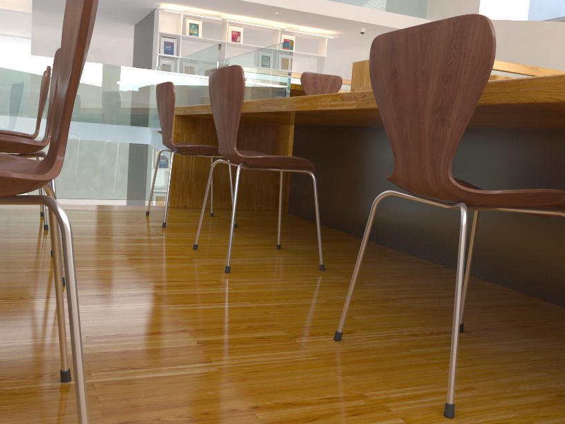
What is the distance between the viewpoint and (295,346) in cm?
136

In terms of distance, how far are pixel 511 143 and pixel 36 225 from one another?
2.00 m

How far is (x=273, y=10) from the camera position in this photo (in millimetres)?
8939

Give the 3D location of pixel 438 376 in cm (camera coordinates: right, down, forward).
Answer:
(32, 34, 124)

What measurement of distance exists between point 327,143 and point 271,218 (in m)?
0.55

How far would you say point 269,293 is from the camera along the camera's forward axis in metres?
1.82

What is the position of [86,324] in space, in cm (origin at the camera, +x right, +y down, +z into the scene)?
(-45, 26, 141)

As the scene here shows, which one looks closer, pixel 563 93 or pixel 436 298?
pixel 563 93

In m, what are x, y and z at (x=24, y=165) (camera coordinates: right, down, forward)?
(-0.40, -0.07, 0.96)

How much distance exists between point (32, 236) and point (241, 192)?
5.35 ft

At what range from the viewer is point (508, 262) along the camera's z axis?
2.13m

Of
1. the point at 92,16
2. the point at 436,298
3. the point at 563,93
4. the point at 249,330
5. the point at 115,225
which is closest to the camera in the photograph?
the point at 92,16

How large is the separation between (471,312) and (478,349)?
35 cm

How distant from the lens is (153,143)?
12.1 feet

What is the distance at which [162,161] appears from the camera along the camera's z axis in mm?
3720

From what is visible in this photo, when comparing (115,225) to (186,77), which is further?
(186,77)

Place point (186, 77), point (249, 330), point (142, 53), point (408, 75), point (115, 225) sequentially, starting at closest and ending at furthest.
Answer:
point (408, 75), point (249, 330), point (115, 225), point (186, 77), point (142, 53)

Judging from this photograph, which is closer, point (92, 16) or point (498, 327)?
point (92, 16)

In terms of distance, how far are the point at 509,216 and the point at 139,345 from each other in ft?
4.60

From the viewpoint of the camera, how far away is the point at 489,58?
1003 millimetres

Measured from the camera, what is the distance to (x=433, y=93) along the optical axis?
3.69 feet

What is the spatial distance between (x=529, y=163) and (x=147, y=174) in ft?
7.63

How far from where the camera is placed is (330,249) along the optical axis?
8.76ft
